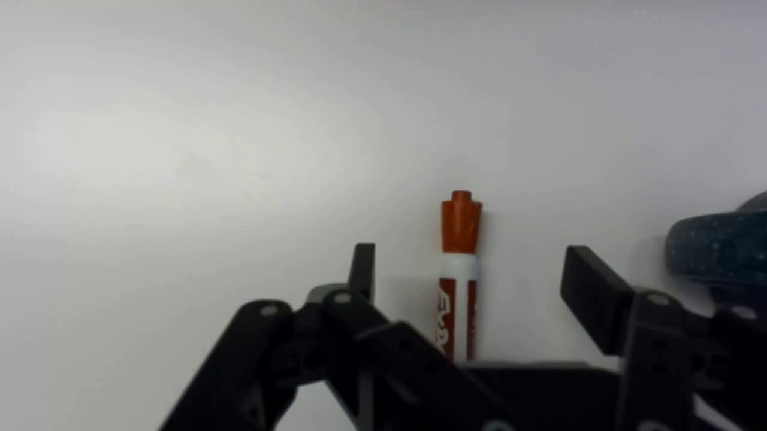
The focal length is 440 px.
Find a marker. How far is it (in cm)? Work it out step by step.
Location: (462, 210)
Edges: (440, 274), (477, 276)
Size in pixels = √((477 − 440)² + (276 − 274)²) = 37 px
Physical size ≈ 1.6 cm
Distance = focal length × physical size ÷ size in pixels = 440 × 1.6 ÷ 37 = 19.0 cm
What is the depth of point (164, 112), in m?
0.21
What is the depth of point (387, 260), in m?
0.20
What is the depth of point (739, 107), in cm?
21.5
